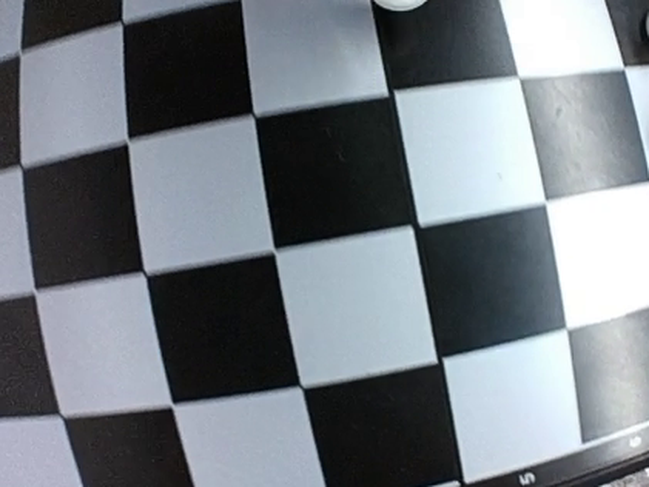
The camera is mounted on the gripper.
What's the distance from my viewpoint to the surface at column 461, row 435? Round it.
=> 5 in
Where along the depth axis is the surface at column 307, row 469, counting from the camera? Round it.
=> 5 in
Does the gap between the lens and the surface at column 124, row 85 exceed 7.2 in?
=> No
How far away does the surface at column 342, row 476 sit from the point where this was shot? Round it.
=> 5 in
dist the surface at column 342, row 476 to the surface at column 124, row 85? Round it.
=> 4 in
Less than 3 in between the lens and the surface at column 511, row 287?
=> No
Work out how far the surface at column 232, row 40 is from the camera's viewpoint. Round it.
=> 5 in
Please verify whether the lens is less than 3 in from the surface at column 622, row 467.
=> No
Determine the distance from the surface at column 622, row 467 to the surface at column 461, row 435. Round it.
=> 2 in
